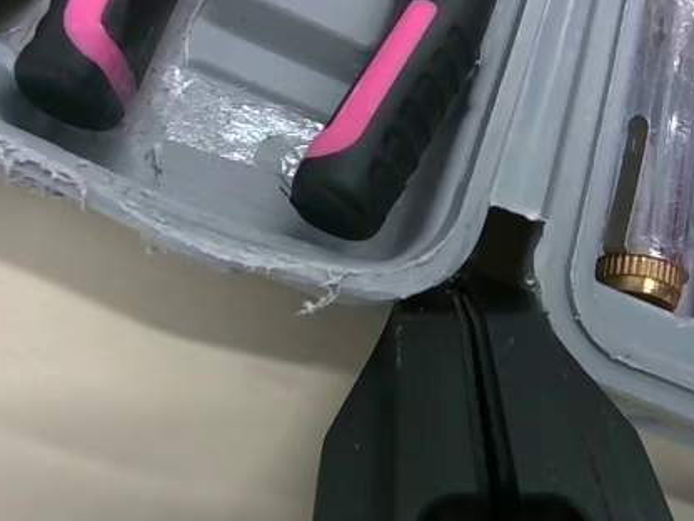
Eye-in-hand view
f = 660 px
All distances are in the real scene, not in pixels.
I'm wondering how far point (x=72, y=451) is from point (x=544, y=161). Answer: approx. 7.6 cm
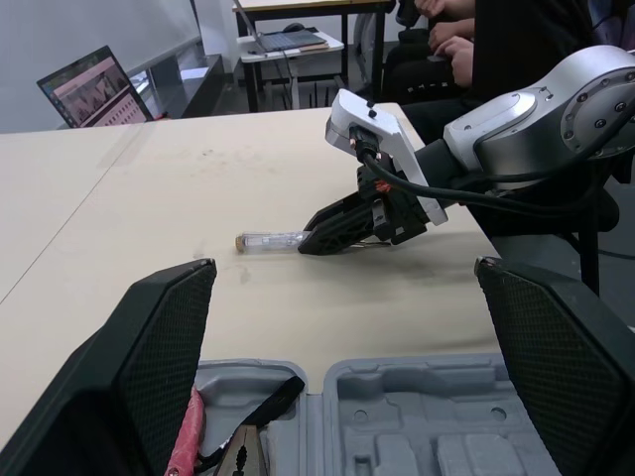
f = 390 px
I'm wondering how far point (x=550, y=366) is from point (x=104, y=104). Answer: approx. 121.8 cm
